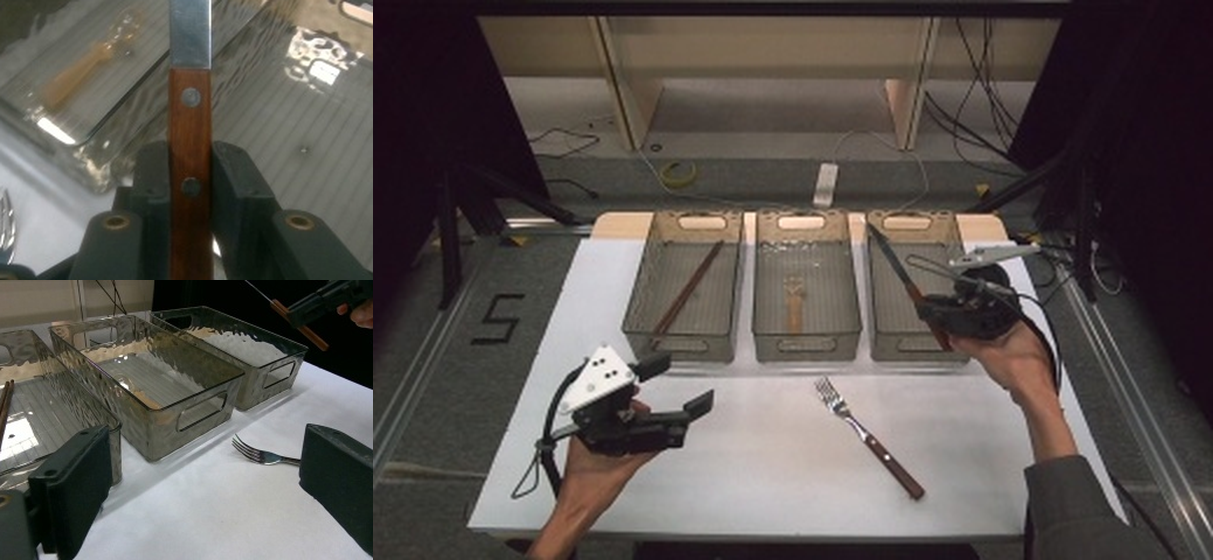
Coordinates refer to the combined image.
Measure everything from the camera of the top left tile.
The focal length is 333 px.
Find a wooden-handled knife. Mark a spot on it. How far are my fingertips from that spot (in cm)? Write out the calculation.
Where the fingertips would meet: pixel (185, 170), depth ≈ 11.2 cm
Wooden-handled knife: pixel (188, 115), depth ≈ 8.8 cm
Forward = object depth - fingertip depth = 8.8 - 11.2 = -2.4 cm
Right of the fingertips ≈ -0.1 cm
Down from the fingertips ≈ -1.6 cm
Straight-line distance = √(forward² + right² + down²) = √((-2.4)² + (-0.1)² + (-1.6)²) = 2.9 cm
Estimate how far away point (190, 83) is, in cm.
8.9
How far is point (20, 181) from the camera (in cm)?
25.7
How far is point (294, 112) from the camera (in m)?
0.280
